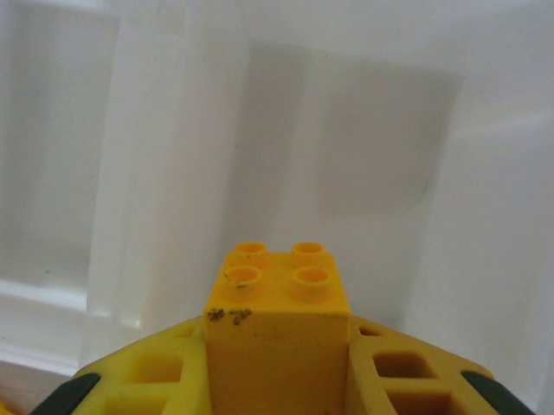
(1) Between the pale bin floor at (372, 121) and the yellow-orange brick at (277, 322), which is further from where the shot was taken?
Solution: The farther one is the pale bin floor.
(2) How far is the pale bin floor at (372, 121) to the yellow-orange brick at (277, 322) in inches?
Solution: Estimated: 4.8 inches.
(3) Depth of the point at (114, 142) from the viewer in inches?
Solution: The depth is 3.7 inches.
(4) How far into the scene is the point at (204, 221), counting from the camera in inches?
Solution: Around 6.7 inches.
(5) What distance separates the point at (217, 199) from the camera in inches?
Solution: Maybe 6.6 inches.
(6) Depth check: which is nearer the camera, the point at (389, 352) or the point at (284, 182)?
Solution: Closer: the point at (389, 352)
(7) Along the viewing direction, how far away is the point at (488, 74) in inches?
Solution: Somewhere near 6.1 inches.
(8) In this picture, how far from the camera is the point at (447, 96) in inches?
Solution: That's 6.1 inches.
